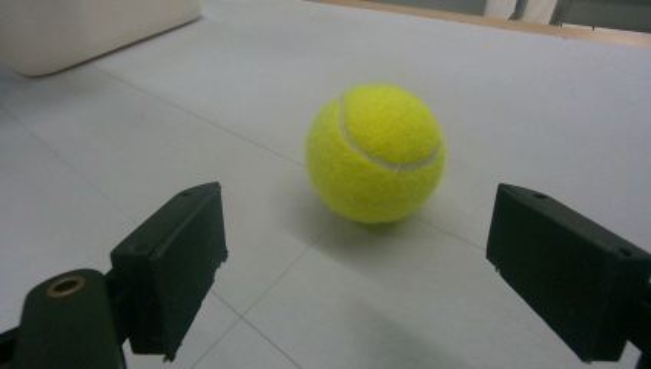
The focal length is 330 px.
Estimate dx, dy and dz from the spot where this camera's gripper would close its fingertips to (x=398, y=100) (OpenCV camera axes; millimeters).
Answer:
(22, -42, 30)

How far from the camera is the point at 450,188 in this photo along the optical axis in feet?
0.627

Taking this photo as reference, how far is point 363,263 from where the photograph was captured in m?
0.158

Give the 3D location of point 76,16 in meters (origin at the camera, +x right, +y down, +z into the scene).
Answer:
(-0.252, -0.170, 0.335)

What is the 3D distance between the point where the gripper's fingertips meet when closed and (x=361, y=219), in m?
0.043

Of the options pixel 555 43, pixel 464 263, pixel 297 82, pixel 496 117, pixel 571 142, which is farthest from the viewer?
pixel 555 43

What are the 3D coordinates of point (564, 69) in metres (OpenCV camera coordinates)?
(0.207, -0.099, 0.286)

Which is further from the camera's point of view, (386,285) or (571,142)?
(571,142)

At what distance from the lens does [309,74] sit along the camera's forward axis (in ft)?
1.025

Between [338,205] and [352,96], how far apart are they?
49mm

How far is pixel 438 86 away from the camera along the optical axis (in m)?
0.279

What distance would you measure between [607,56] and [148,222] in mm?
392

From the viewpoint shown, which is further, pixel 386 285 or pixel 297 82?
pixel 297 82

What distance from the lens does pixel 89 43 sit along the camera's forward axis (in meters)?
0.356

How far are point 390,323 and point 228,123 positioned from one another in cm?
19.0

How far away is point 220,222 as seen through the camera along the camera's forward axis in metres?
0.093

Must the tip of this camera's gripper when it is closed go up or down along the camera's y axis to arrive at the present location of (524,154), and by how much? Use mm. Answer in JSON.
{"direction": "up", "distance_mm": 25}

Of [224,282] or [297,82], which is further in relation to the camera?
[297,82]

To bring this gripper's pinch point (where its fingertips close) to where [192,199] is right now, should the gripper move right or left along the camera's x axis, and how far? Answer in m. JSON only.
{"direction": "left", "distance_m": 0.042}

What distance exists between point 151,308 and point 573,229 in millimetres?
88

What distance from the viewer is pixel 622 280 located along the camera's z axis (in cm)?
6.2

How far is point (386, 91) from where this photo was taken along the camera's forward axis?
14.7cm

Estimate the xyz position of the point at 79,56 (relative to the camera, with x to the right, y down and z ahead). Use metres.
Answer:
(-0.262, -0.136, 0.353)

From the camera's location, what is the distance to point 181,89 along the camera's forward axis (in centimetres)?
30.7

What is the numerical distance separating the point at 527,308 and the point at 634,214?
0.087m

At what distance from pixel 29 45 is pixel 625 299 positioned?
0.453 metres

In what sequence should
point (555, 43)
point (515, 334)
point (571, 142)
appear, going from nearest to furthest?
point (515, 334) < point (571, 142) < point (555, 43)
